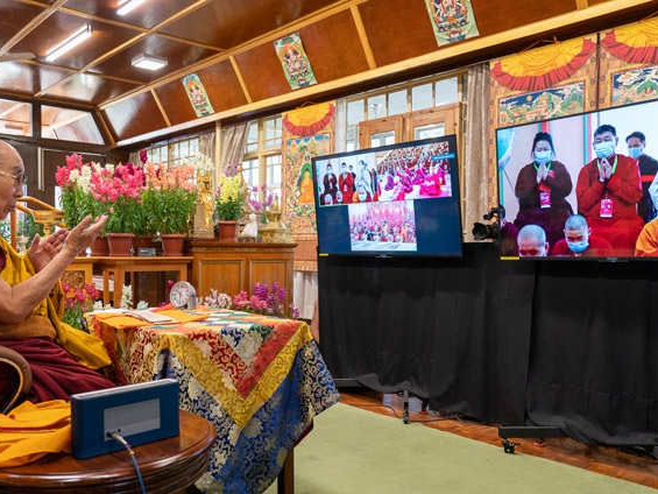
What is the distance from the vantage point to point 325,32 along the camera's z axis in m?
5.54

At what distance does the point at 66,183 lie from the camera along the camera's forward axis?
11.2ft

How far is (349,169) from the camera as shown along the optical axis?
4082 mm

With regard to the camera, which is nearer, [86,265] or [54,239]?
[54,239]

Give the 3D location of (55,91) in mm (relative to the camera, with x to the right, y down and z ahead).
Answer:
(-3981, -2262, 8202)

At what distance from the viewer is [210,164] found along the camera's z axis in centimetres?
384

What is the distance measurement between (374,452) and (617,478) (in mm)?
1084

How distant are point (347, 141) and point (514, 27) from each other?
6.82ft

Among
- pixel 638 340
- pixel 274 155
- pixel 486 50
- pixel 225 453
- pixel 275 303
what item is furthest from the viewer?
pixel 274 155

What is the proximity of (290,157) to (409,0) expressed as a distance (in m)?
2.17

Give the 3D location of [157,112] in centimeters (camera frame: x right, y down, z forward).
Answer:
(-243, -191, 810)

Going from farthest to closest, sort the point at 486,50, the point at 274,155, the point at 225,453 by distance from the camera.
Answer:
the point at 274,155 > the point at 486,50 > the point at 225,453

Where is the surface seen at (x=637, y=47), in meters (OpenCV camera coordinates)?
(2.00, -1.30, 3.92)

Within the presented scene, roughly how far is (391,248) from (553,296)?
1064 mm

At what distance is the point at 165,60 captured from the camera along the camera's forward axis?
22.4 feet

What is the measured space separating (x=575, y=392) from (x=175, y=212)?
95.9 inches

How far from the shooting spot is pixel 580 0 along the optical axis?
13.1 feet

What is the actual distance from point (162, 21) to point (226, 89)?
4.43 feet

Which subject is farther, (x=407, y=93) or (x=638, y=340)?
(x=407, y=93)

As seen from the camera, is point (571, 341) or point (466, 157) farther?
point (466, 157)

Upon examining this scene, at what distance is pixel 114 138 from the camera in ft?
30.2

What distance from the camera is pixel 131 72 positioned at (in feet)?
24.1

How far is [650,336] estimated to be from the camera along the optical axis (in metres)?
2.85
